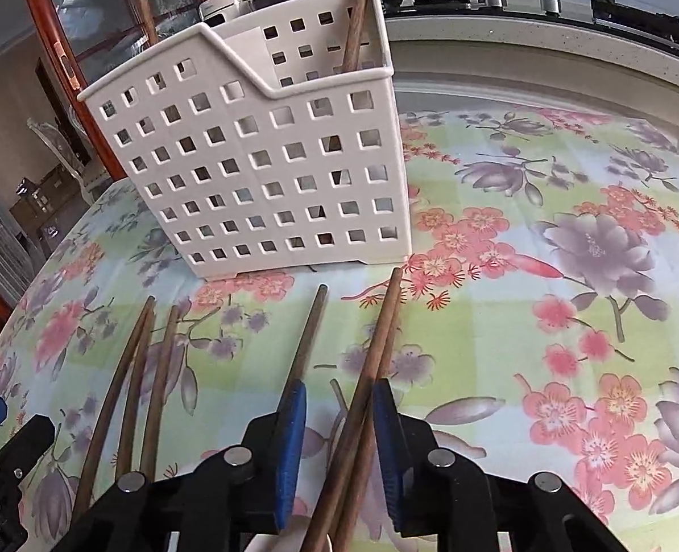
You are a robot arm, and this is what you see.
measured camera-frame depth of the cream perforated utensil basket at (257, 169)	0.159 meters
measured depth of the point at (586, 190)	0.210 meters
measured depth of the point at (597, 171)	0.224 meters
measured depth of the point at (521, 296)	0.162 meters
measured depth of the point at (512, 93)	0.466 meters
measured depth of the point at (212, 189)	0.170 meters
